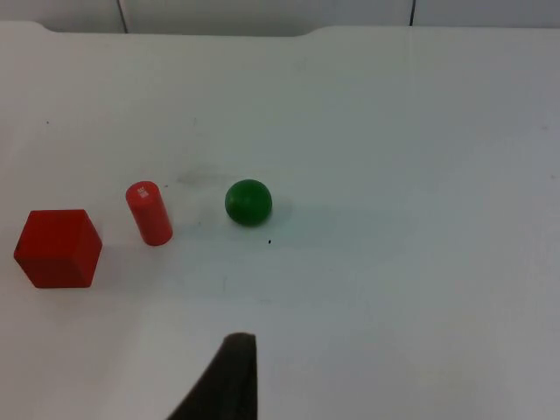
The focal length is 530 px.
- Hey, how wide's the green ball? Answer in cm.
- 4 centimeters.
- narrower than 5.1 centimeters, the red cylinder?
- Yes.
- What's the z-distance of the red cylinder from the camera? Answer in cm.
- 46 centimeters.
